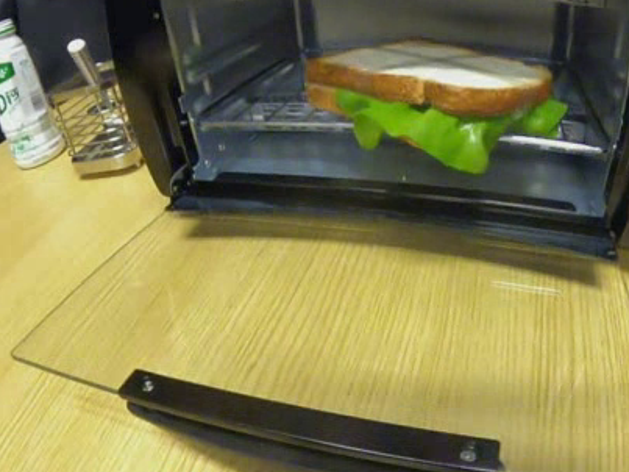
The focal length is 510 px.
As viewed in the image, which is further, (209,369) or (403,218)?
(403,218)

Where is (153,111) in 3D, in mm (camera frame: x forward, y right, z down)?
(273, -91, -83)

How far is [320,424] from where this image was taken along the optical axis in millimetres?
161

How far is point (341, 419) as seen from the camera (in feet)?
0.53

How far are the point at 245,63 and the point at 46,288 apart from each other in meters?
0.21

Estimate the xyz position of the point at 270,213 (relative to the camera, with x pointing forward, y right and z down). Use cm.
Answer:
(28.2, -2.4, -1.5)

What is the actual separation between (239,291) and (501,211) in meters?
0.14

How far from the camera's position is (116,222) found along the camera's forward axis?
335 mm

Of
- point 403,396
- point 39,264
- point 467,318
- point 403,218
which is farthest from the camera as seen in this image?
point 39,264

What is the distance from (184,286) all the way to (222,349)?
0.179 ft

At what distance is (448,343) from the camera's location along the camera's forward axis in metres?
0.22

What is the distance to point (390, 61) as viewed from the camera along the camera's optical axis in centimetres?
25.4

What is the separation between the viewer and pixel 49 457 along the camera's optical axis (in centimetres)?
18.4

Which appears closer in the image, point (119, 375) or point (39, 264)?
point (119, 375)

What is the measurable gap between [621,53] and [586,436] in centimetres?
20.3

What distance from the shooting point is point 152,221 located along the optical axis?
12.87 inches

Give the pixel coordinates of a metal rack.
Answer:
(95, 124)

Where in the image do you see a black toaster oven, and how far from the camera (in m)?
[442, 85], 0.230 m

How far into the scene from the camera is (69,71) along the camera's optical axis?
0.87 metres

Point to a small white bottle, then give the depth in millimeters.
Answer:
(17, 96), 412 millimeters
